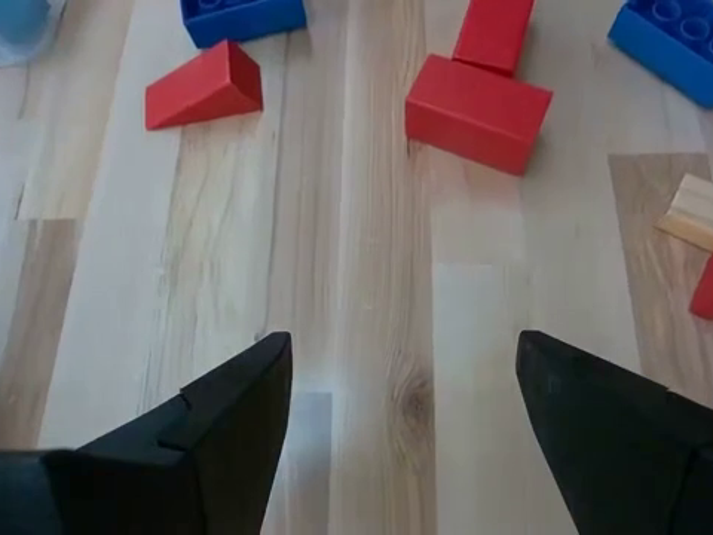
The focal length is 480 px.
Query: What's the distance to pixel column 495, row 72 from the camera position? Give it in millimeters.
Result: Pixel column 495, row 72 sits about 223 mm away.
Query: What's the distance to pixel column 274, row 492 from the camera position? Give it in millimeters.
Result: Pixel column 274, row 492 sits about 197 mm away.
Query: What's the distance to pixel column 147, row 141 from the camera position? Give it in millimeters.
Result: Pixel column 147, row 141 sits about 258 mm away.
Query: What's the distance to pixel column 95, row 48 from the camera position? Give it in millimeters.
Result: Pixel column 95, row 48 sits about 282 mm away.
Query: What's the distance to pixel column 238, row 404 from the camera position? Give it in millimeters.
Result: Pixel column 238, row 404 sits about 72 mm away.
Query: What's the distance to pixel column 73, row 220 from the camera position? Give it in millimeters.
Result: Pixel column 73, row 220 sits about 246 mm away.
